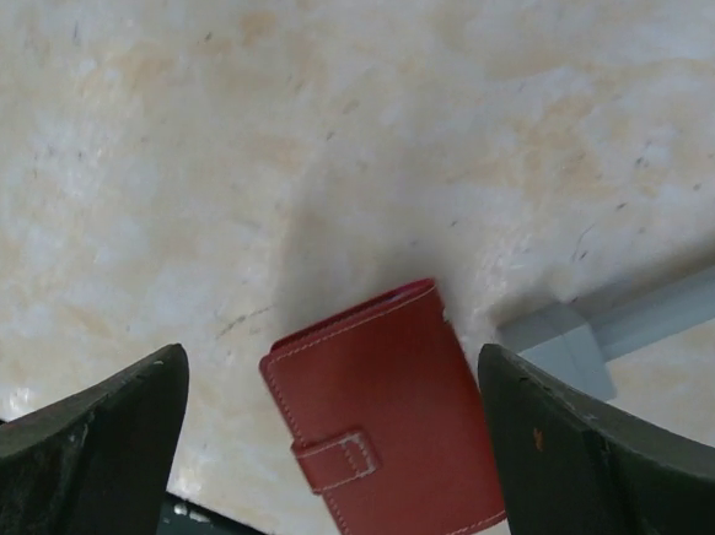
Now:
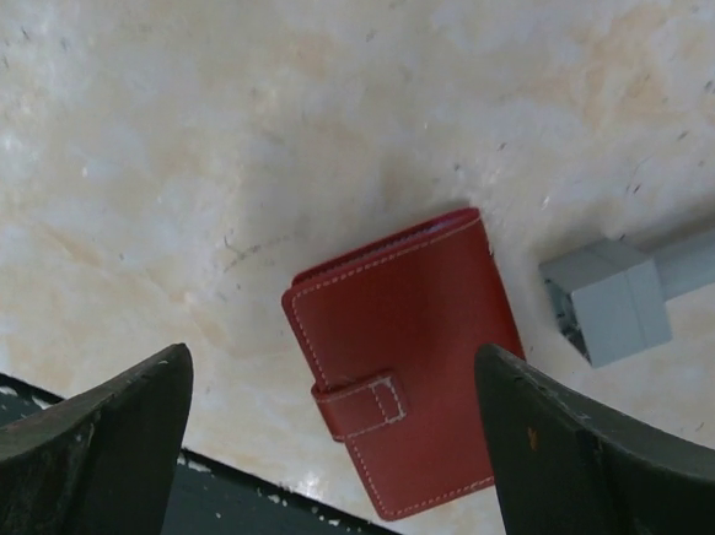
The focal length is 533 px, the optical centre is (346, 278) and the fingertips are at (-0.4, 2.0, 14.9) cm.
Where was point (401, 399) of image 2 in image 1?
[370, 454]
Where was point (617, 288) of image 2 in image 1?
[558, 351]
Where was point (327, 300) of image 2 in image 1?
[300, 364]
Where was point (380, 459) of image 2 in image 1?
[355, 511]
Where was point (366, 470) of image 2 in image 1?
[343, 521]
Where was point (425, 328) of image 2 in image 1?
[389, 388]
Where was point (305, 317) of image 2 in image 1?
[280, 380]
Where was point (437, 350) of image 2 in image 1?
[401, 408]
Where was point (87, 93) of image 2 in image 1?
[99, 194]
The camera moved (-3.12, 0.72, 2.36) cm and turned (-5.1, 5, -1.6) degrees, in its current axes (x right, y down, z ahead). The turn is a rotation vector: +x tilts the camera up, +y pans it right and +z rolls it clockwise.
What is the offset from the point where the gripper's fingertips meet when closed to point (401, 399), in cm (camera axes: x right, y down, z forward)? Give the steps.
In image 1: (370, 454)
Lens distortion: small
Corrected for the turn = (370, 454) rotated by (5.1, -5, 1.6) degrees = (319, 403)
Shift in x = 319 - 401 = -82 px
Pixels from centre = 319 - 346 = -27 px
Depth = (focal length × move right - pixels from centre × move ahead) / shift = (533 × (-3.12) - (-27) × 2.36) / (-82) = (-1662.96 - (-63.72)) / (-82) = -1599.24 / (-82) = 19.5 cm
Right of the camera = (x - centre x) × depth / focal length = (401 - 346) × 19.5 / 533 = 2.0 cm
Down from the camera = (y - centre y) × depth / focal length = (399 - 278) × 19.5 / 533 = 4.4 cm
Offset = (right, down, depth) - fingertips = (2.0, 4.4, 19.5) - (-0.4, 2.0, 14.9) = (2.4, 2.4, 4.6) cm
Would closing now pinch that exact spot? no
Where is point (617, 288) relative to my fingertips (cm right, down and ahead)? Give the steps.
In image 1: (558, 351)
Lens distortion: small
Corrected for the turn = (558, 351) rotated by (5.1, -5, 1.6) degrees = (503, 307)
Shift in x = 503 - 617 = -114 px
Pixels from centre = 503 - 346 = 157 px
Depth = (focal length × move right - pixels from centre × move ahead) / shift = (533 × (-3.12) - 157 × 2.36) / (-114) = (-1662.96 - 370.52) / (-114) = -2033.48 / (-114) = 17.8 cm
Right of the camera = (x - centre x) × depth / focal length = (617 - 346) × 17.8 / 533 = 9.1 cm
Down from the camera = (y - centre y) × depth / focal length = (288 - 278) × 17.8 / 533 = 0.3 cm
Offset = (right, down, depth) - fingertips = (9.1, 0.3, 17.8) - (-0.4, 2.0, 14.9) = (9.5, -1.7, 2.9) cm
Would closing now pinch that exact spot? no
